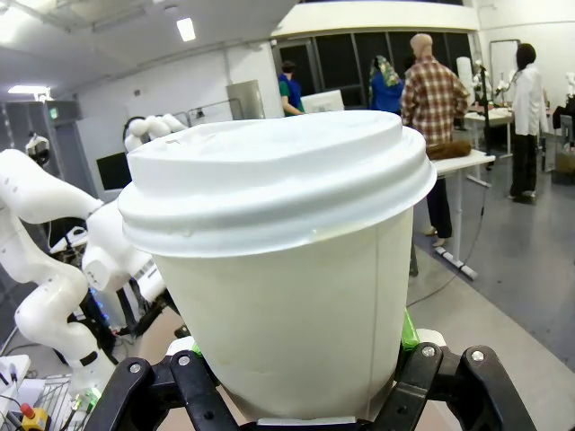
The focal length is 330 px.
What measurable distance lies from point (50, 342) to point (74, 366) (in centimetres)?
12.7

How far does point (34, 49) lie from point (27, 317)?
10.695 ft

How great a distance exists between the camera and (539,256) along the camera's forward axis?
6.676 ft

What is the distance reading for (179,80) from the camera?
5606mm

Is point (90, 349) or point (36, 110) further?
point (36, 110)

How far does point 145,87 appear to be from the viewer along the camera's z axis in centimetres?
551.2

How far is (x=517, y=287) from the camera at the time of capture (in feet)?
5.980

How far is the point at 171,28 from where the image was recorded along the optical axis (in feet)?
11.676

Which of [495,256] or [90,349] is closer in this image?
[90,349]

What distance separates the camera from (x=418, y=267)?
7.860 feet

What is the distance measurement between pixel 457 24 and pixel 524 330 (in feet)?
23.731

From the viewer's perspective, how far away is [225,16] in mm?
3749

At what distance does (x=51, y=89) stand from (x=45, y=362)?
14.978ft

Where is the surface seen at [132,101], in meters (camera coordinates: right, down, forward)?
(-2.981, -2.334, 5.523)

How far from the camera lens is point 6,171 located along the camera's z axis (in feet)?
1.597

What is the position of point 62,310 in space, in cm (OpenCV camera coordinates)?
(-55.2, 21.4, 64.9)

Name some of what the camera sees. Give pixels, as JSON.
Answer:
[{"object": "cup", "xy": [279, 259]}]

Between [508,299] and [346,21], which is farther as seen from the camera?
[346,21]
